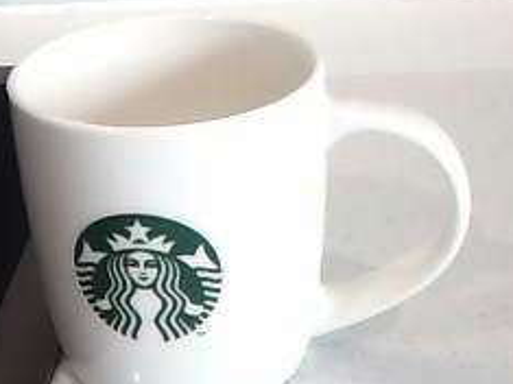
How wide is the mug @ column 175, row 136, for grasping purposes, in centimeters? approximately 11.6 centimeters
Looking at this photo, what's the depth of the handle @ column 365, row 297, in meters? approximately 0.297 meters
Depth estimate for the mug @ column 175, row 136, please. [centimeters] approximately 22.9 centimeters
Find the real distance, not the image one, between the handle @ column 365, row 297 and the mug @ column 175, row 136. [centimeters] approximately 10.3 centimeters
